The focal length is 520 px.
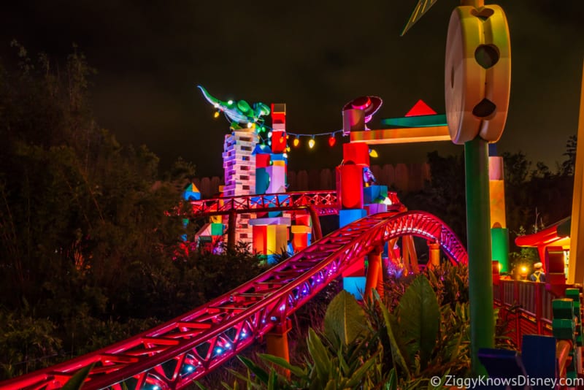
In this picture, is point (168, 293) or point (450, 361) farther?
point (168, 293)

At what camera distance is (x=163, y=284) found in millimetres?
12664

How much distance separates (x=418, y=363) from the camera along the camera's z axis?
166 inches

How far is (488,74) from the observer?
3570 millimetres

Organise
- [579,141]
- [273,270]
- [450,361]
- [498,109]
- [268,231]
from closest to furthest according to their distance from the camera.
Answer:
[498,109] < [450,361] < [579,141] < [273,270] < [268,231]

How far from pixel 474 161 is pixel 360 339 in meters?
1.96

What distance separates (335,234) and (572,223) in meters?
6.48

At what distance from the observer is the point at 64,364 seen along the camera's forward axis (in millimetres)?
6484

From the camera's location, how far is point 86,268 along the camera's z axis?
12.3 m

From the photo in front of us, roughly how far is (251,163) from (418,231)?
9.85m

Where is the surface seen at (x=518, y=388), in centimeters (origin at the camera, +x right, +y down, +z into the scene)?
(78, 66, 177)

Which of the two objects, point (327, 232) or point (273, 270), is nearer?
point (273, 270)

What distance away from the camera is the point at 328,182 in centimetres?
3481

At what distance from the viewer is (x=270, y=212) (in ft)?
70.7

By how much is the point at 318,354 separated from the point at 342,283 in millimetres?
12149

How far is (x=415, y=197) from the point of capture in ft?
105

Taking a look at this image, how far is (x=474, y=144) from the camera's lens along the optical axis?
3.87 m

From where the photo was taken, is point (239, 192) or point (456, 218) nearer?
point (239, 192)

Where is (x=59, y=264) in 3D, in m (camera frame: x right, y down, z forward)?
(-5.18, 1.54, 11.48)

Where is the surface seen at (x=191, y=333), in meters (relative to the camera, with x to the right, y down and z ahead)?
(-1.57, 2.17, 8.08)

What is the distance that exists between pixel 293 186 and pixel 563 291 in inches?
1200

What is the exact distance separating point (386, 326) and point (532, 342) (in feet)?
7.22

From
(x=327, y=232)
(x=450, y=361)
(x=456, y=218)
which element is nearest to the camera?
(x=450, y=361)
